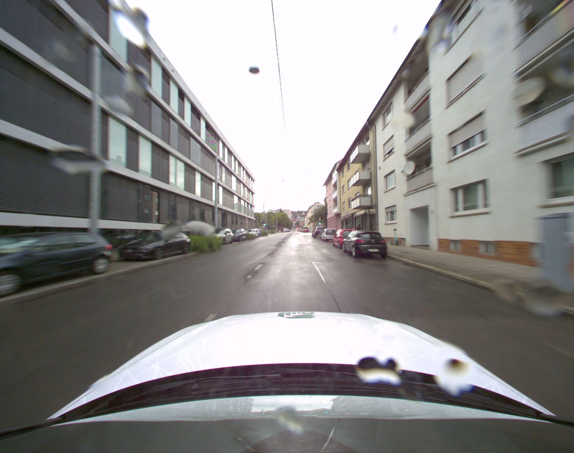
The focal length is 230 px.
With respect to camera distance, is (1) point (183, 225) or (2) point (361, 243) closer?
(2) point (361, 243)

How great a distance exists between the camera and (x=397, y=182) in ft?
55.1

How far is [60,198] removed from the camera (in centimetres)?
1164

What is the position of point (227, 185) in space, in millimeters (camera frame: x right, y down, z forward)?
(-10151, -6889, 38780)

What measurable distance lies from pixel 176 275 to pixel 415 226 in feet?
47.3

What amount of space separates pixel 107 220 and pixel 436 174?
1948 centimetres

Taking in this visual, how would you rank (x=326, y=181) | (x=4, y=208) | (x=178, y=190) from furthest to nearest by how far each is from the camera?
(x=326, y=181) > (x=178, y=190) > (x=4, y=208)

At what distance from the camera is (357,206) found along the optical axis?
918 inches

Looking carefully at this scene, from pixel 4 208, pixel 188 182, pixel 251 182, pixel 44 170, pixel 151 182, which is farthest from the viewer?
pixel 251 182

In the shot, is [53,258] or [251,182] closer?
[53,258]

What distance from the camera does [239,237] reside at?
89.8 ft

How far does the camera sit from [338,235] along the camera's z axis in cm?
1731

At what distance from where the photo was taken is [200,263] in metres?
10.3

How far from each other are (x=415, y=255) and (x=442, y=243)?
2.00m

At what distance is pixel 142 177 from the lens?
1716cm

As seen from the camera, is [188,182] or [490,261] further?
[188,182]

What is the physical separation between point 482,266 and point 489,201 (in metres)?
3.04

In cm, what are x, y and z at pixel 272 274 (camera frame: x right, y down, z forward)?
(-46, 156, 744)

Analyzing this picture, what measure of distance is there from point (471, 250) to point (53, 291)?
1472 cm

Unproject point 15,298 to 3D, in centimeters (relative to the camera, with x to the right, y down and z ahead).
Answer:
(-633, 165, 544)

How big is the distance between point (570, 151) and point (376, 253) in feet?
23.3

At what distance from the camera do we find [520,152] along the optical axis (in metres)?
7.39

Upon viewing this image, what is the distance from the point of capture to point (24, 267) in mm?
5847
